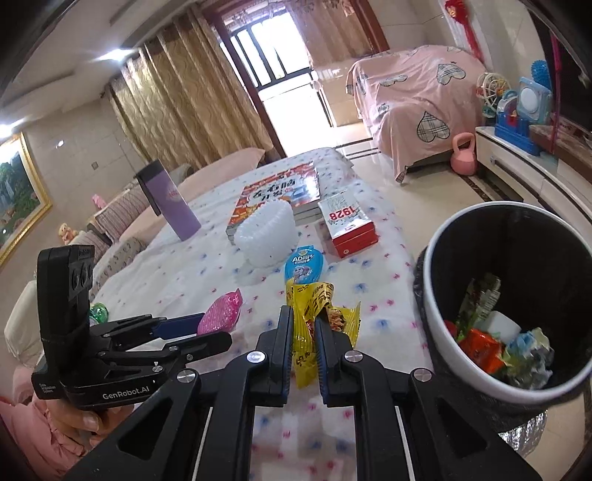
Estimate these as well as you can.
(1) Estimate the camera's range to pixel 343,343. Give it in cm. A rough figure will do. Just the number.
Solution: 9
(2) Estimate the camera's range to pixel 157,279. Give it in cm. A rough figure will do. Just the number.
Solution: 39
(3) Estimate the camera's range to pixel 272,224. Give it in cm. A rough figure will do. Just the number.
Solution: 26
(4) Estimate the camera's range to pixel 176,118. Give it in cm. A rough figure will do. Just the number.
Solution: 184
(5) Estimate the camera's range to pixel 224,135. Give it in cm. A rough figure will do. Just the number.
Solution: 200
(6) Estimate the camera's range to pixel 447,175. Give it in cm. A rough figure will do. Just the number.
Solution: 112
